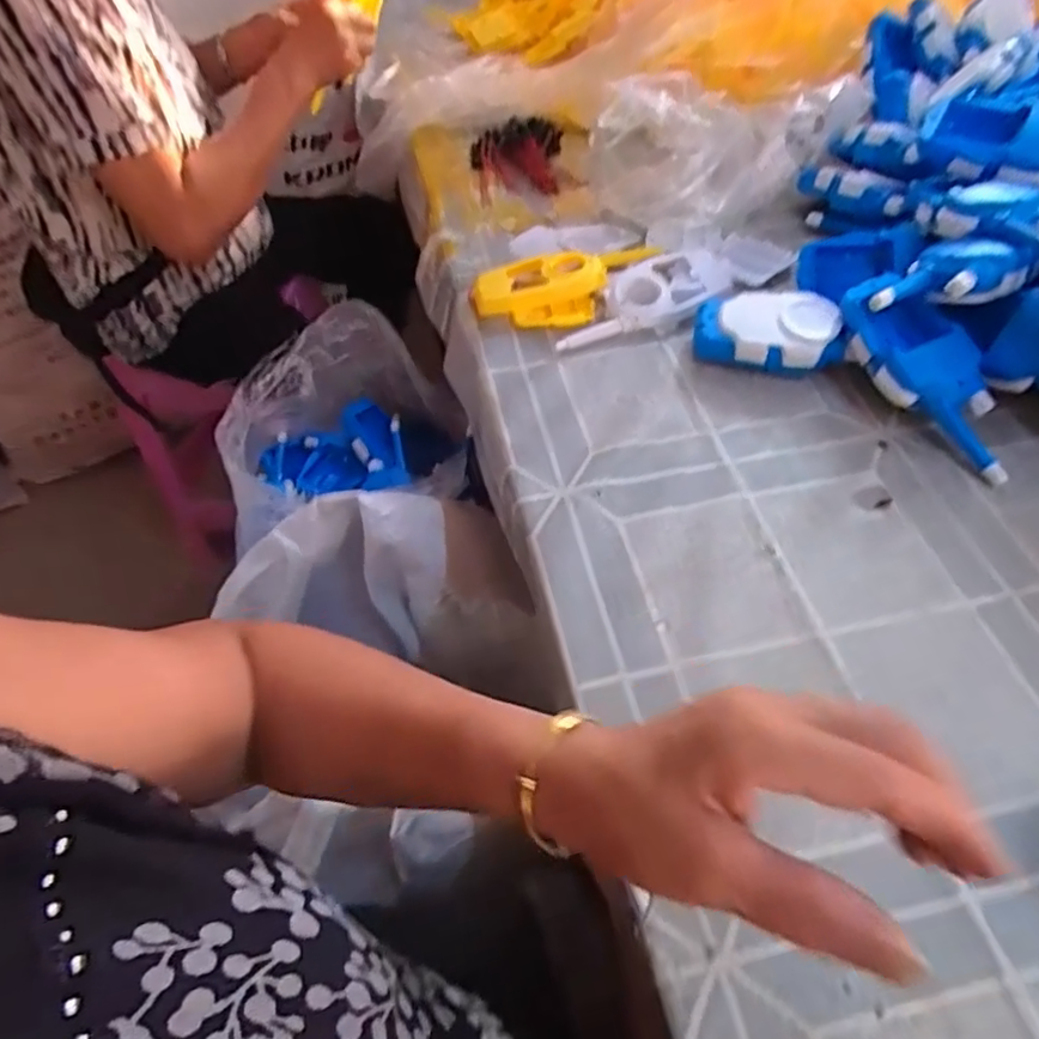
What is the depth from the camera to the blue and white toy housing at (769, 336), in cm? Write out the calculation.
Opposite edges: (692, 333), (842, 333)
Physical size parallel to the image plane ≈ 11.6 cm
Size in pixels = 842 − 692 = 150 px
Focal length ≈ 690 px
Distance = focal length × physical size ÷ size in pixels = 690 × 11.6 ÷ 150 = 53.4 cm
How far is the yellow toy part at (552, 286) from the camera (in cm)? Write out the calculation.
Opposite edges: (471, 303), (658, 249)
Physical size parallel to the image plane ≈ 16.6 cm
Size in pixels = √((658 − 471)² + (303 − 249)²) = 195 px
Distance = focal length × physical size ÷ size in pixels = 690 × 16.6 ÷ 195 = 58.7 cm
